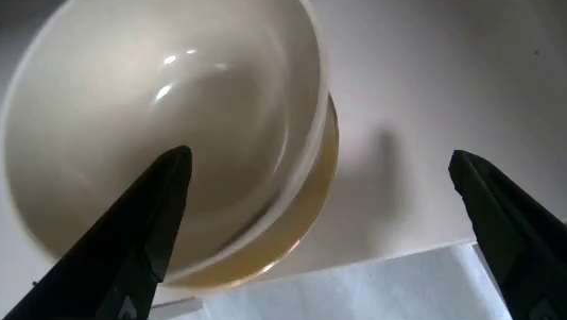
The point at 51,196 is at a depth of 18 cm.
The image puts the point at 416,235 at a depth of 18 cm.
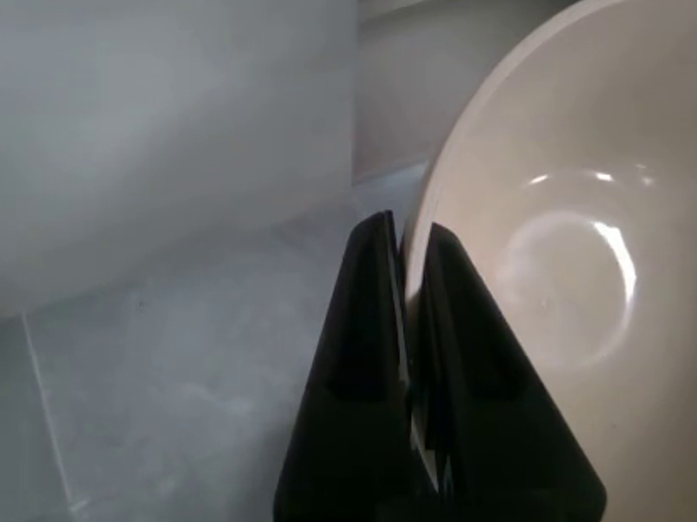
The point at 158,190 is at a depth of 38 cm.
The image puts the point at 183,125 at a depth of 30 cm.
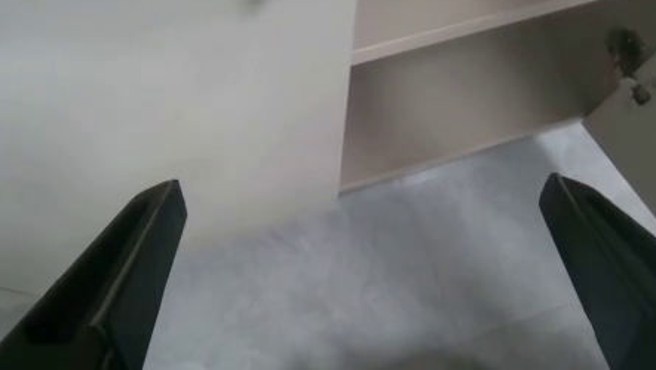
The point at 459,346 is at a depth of 66 cm.
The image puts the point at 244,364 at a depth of 65 cm.
